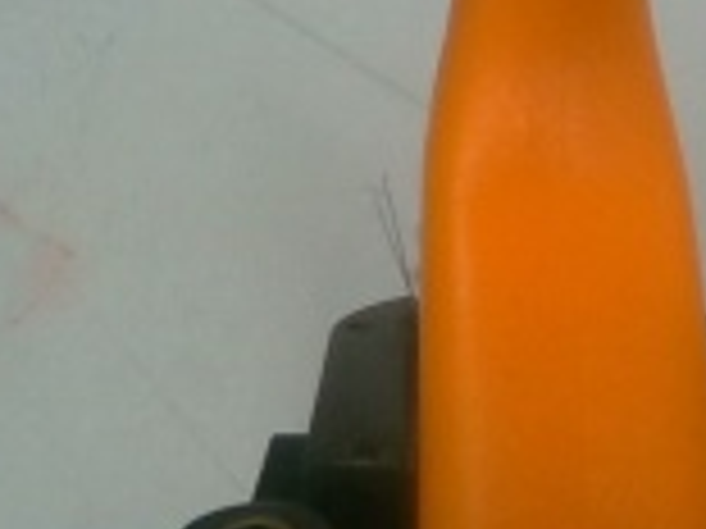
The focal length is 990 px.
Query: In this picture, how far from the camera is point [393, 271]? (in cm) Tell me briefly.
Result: Looking through the camera, point [393, 271] is about 21.8 centimeters away.
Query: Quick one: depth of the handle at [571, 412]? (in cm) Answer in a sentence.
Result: The photo places the handle at [571, 412] at a depth of 7.4 centimeters.
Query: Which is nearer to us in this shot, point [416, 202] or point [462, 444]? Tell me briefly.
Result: Depth-wise, of point [416, 202] and point [462, 444], the nearer is point [462, 444].
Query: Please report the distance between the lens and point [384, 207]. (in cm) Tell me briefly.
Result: Point [384, 207] sits 23.0 centimeters from the camera.
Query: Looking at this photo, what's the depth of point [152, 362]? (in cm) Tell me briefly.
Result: The camera depth at point [152, 362] is 23.3 centimeters.
